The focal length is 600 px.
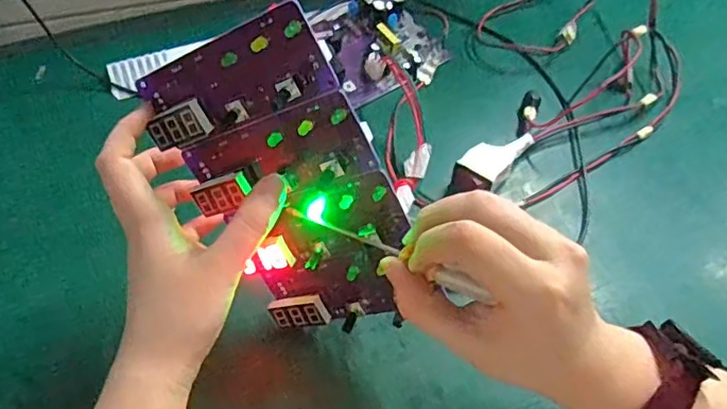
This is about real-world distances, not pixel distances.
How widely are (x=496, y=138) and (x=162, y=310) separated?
335 millimetres

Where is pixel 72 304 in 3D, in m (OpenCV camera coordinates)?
(-0.217, 0.074, 0.421)

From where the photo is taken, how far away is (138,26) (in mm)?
577

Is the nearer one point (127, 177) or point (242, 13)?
point (127, 177)

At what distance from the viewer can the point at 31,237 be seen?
44.5 cm

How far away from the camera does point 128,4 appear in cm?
56.3

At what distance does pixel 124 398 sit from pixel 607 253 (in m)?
0.339

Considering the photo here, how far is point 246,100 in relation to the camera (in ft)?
1.038

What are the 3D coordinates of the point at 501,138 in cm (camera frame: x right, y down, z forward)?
(11.2, -5.4, 52.5)

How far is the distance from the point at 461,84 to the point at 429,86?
30mm

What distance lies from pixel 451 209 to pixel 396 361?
14.4cm

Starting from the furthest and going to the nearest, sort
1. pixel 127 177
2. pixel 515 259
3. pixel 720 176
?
1. pixel 720 176
2. pixel 127 177
3. pixel 515 259

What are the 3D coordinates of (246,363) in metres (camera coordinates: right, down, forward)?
(-0.076, 0.103, 0.378)

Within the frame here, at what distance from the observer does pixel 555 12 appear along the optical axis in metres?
0.634

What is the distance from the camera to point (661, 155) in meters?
0.513

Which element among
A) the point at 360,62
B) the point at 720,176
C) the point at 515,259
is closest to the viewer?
the point at 515,259

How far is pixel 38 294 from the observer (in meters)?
0.416

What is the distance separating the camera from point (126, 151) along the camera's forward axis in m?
0.314

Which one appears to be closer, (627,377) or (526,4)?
(627,377)

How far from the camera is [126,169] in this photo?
30.7 cm

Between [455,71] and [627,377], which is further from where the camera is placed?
[455,71]

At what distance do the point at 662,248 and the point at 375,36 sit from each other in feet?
0.942

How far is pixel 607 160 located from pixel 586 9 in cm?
19.2
